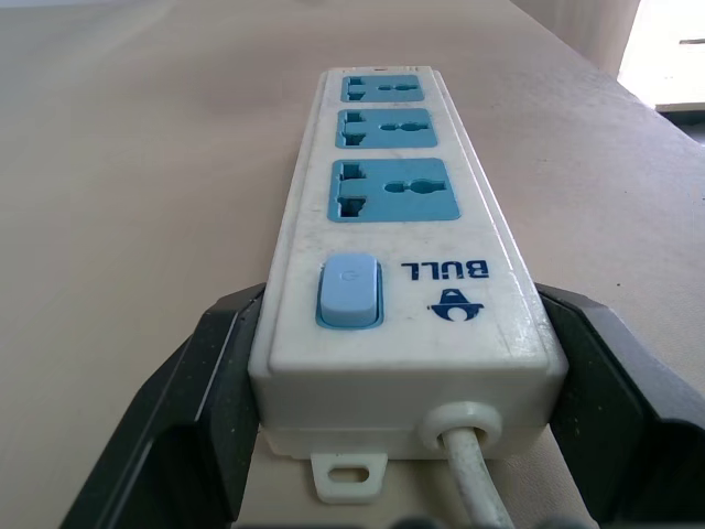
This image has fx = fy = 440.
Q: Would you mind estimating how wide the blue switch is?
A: About 12 millimeters.
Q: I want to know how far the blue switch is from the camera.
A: About 83 millimeters.
